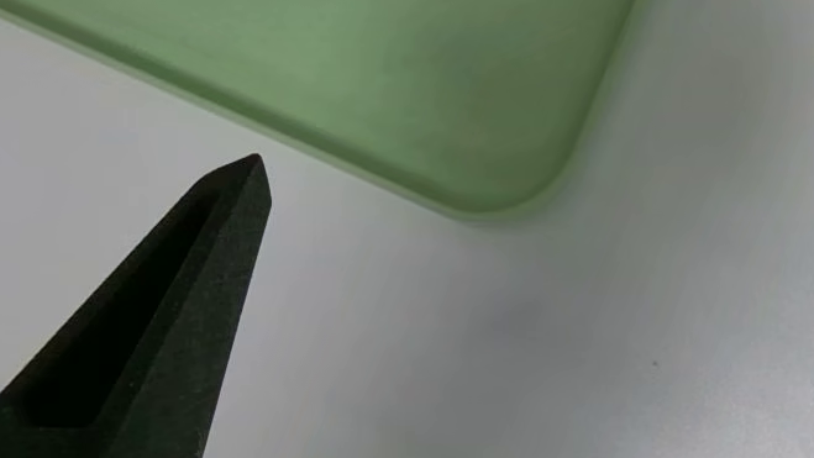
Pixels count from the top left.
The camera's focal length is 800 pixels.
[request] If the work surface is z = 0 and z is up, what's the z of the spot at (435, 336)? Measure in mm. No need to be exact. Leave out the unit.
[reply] 0
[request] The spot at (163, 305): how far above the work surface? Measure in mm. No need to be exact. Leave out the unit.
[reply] 191
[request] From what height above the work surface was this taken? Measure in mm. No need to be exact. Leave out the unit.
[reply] 266
